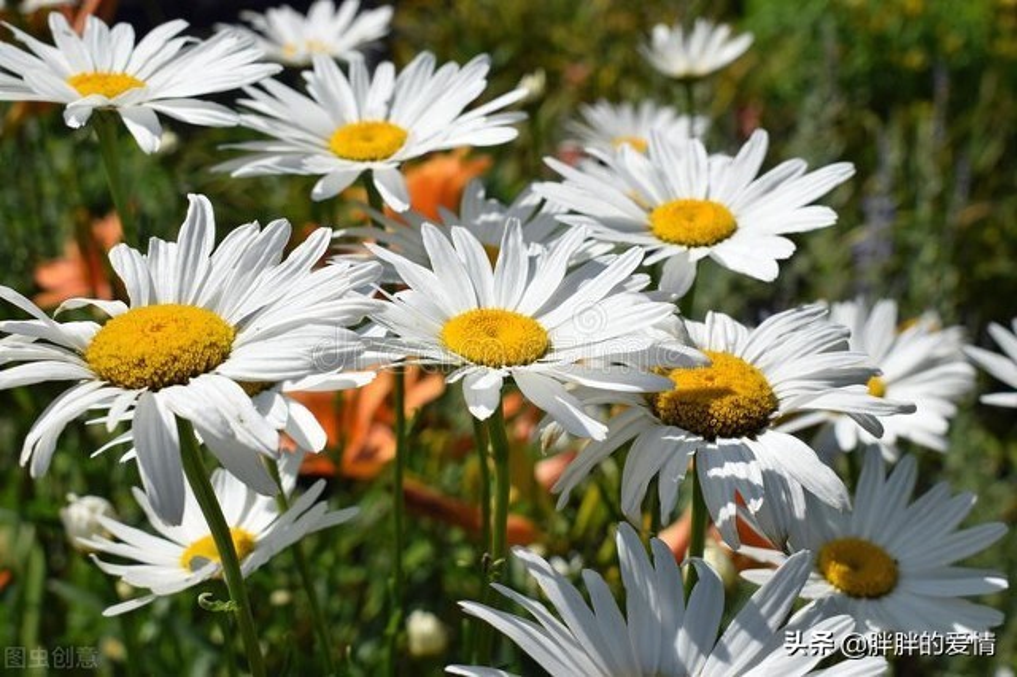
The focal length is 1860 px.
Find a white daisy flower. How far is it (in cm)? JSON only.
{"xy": [738, 417], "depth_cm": 35.7}
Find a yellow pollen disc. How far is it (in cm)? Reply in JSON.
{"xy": [159, 345], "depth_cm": 32.7}
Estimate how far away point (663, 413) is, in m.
0.36
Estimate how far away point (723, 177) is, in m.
0.43
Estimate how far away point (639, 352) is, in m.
0.34
